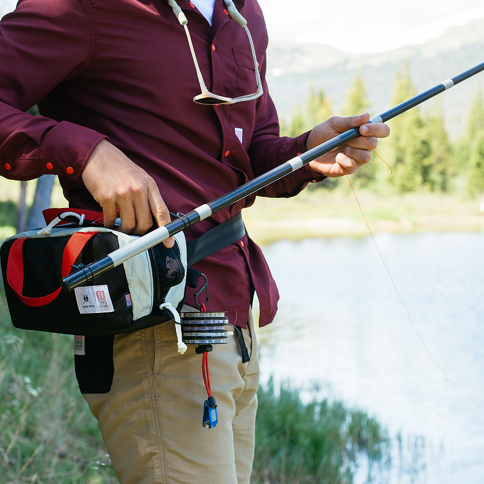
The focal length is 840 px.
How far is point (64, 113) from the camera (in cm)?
140.1
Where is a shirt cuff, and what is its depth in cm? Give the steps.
Location: (68, 149)
Endpoints: (42, 170), (93, 130)
Span in the image = √((93 − 42)² + (170 − 130)²) = 65 px
True span ≈ 9.6 cm
Distance from the camera = focal length × true span / span in the image = 840 × 9.6 / 65 = 124.1 cm
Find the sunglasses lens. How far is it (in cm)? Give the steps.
Location: (209, 100)
Endpoints: (193, 100), (223, 101)
Span in the image = √((223 − 193)² + (101 − 100)²) = 30 px
True span ≈ 4.9 cm
Distance from the camera = focal length × true span / span in the image = 840 × 4.9 / 30 = 137.2 cm
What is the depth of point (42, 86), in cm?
128.0
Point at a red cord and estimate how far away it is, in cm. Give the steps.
Location: (205, 362)
Endpoints: (202, 303), (209, 396)
Span in the image = √((209 − 202)² + (396 − 303)²) = 93 px
True span ≈ 14.7 cm
Distance from the camera = focal length × true span / span in the image = 840 × 14.7 / 93 = 132.8 cm
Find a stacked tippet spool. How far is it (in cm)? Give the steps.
Location: (204, 328)
Endpoints: (181, 326), (232, 331)
Span in the image = √((232 − 181)² + (331 − 326)²) = 51 px
True span ≈ 8.0 cm
Distance from the camera = focal length × true span / span in the image = 840 × 8.0 / 51 = 131.8 cm
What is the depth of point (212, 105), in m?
1.395
